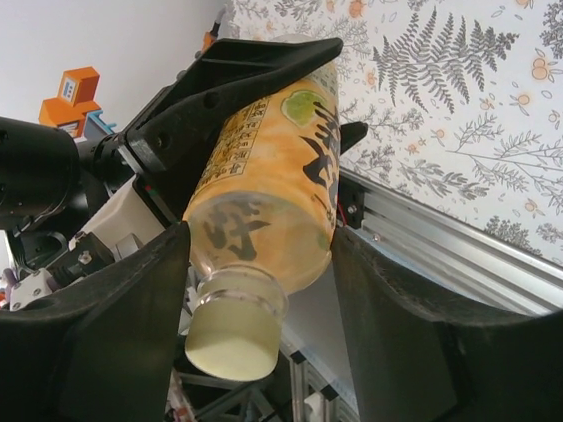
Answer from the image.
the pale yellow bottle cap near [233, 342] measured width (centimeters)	3
